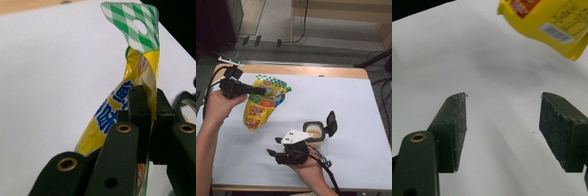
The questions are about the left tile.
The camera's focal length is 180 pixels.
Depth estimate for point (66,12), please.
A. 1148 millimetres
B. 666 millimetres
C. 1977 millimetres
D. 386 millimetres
D
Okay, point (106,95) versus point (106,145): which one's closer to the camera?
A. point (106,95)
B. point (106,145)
B
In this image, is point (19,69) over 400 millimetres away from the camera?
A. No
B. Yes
A
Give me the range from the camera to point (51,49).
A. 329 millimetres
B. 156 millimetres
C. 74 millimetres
A
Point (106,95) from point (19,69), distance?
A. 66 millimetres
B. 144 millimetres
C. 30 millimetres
B
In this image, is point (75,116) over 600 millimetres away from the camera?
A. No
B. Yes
A
